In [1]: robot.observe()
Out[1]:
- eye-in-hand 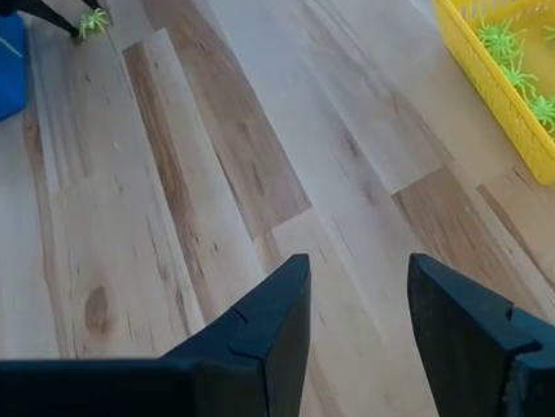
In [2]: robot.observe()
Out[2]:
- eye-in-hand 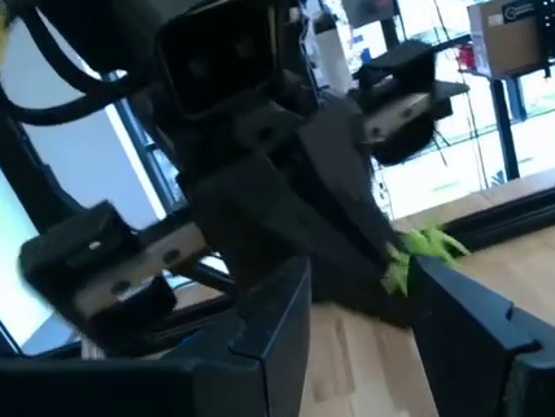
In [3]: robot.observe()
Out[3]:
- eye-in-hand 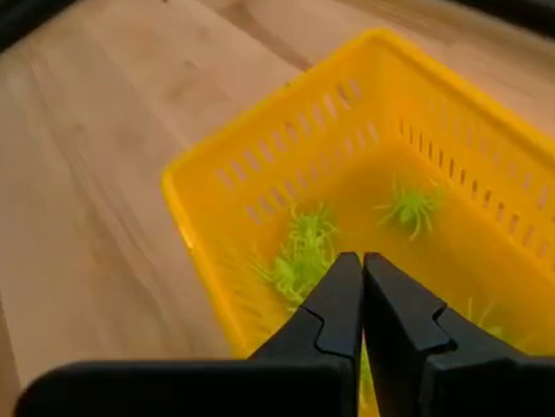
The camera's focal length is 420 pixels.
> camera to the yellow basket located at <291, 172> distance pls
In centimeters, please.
It's about 19.7 centimeters away.
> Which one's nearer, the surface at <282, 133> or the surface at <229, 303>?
That's the surface at <229, 303>.
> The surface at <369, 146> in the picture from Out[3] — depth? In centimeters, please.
It's roughly 20.4 centimeters from the lens.
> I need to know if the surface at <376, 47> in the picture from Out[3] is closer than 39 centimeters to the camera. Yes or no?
yes
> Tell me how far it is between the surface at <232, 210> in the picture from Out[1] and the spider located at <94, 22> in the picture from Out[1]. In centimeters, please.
I get 26.5 centimeters.
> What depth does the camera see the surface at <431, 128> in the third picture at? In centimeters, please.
Roughly 17.2 centimeters.
